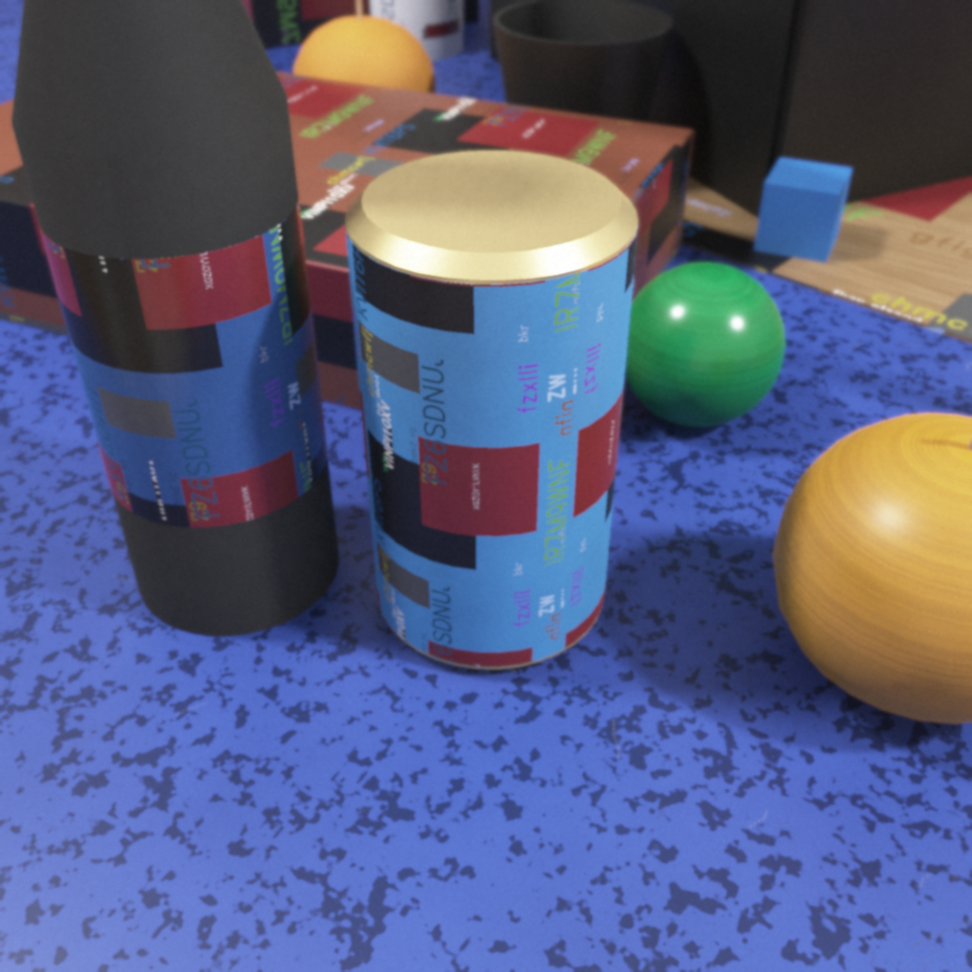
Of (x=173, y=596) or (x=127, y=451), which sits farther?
(x=173, y=596)

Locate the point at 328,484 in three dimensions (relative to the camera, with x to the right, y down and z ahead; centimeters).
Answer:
(-4.5, 0.0, 30.2)

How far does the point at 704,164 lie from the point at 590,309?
35.9 cm

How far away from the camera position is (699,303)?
0.35m

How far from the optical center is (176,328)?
240mm

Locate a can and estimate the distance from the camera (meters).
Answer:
(491,397), 0.232 meters

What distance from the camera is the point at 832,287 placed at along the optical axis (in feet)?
1.52

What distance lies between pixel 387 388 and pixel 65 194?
79mm

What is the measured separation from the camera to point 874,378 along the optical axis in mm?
408

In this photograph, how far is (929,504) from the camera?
0.778 ft

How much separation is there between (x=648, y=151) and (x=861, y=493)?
0.796 ft

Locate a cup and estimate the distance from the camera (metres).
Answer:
[582,66], 0.495 metres

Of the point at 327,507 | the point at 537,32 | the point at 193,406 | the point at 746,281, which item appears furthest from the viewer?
the point at 537,32

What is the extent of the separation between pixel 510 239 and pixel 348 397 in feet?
0.58

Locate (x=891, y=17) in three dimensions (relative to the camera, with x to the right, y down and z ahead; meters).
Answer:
(0.184, -0.212, 0.483)

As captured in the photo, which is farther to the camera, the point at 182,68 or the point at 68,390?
the point at 68,390

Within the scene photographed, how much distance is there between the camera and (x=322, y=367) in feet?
1.26

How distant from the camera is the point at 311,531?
0.971 feet

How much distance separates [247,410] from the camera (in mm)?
259
